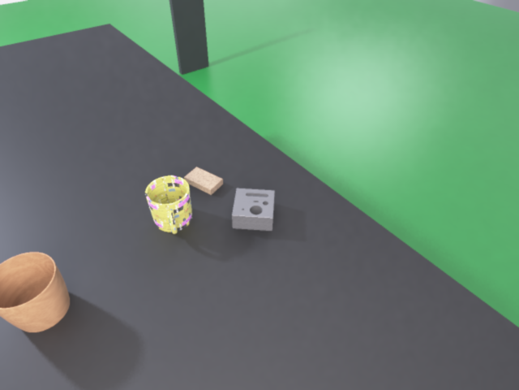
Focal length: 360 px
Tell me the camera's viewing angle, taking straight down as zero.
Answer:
46 degrees
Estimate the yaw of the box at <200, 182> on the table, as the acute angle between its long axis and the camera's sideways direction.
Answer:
33 degrees
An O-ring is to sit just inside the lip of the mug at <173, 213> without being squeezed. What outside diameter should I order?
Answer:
76 mm
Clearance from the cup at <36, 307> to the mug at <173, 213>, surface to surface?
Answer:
181 mm
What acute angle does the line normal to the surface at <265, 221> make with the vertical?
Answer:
88 degrees
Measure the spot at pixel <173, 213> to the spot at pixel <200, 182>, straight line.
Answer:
137 mm
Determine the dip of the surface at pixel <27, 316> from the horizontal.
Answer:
87 degrees
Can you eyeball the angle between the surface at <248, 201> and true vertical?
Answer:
90 degrees
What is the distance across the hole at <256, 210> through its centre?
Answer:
25 mm
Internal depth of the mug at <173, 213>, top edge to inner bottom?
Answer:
76 mm
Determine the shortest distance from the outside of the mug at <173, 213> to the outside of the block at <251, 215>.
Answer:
84 mm
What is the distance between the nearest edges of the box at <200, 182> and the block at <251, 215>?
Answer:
58 mm
